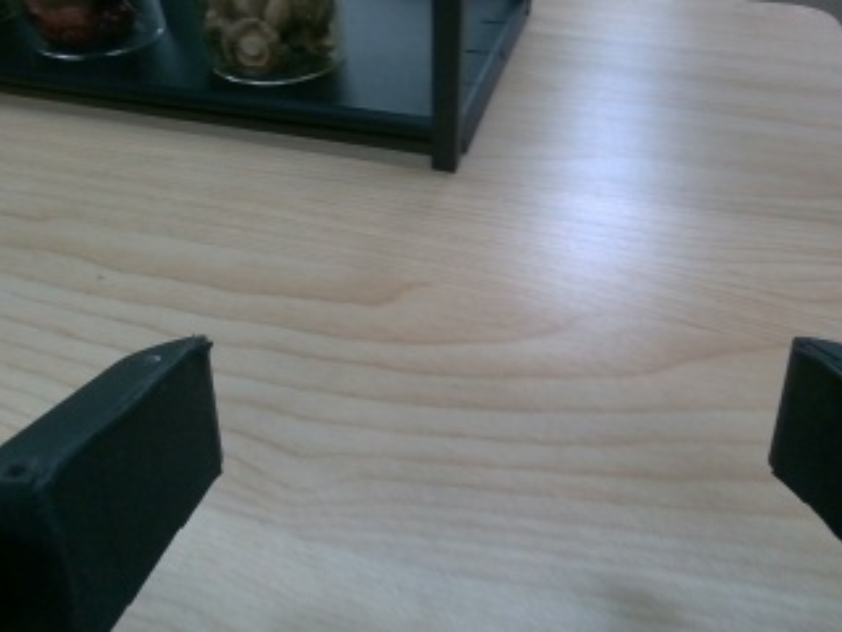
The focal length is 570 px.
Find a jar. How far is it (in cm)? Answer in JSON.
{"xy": [274, 38], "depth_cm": 24.6}
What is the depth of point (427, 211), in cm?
20.7
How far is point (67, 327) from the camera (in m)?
0.163
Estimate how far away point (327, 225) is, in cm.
20.0
